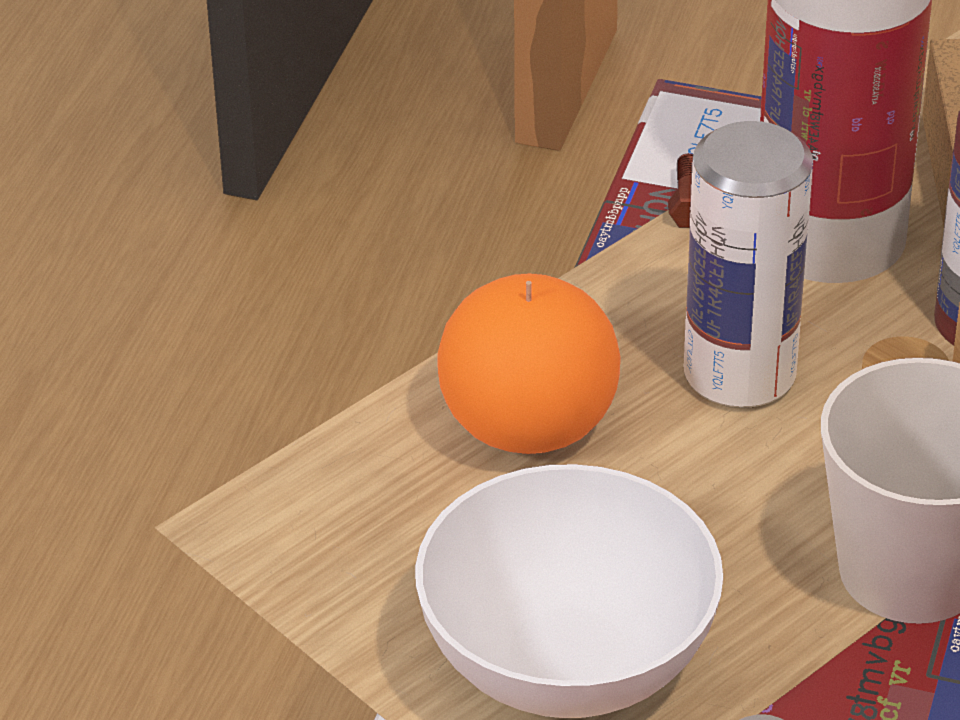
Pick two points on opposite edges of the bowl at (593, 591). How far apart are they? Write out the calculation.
Real span ≈ 12.5 cm
Edges: (418, 591), (720, 591)
Span in the image = 720 - 418 = 302 px
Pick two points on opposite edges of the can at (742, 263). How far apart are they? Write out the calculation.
Real span ≈ 5.2 cm
Edges: (688, 260), (804, 268)
Span in the image = √((804 - 688)² + (268 - 260)²) = 116 px
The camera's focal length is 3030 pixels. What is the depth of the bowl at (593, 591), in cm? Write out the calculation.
Depth = focal length · real span / span in the image = 3030 · 12.5 / 302 = 125.4 cm
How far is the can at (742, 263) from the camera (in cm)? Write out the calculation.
Depth = focal length · real span / span in the image = 3030 · 5.2 / 116 = 135.8 cm
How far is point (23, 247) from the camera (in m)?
2.89
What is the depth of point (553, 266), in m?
2.86
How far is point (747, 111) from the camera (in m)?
1.59
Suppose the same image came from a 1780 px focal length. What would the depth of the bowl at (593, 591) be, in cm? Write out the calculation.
Depth = focal length · real span / span in the image = 1780 · 12.5 / 302 = 73.7 cm
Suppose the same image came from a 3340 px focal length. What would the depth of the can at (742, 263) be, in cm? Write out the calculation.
Depth = focal length · real span / span in the image = 3340 · 5.2 / 116 = 149.7 cm
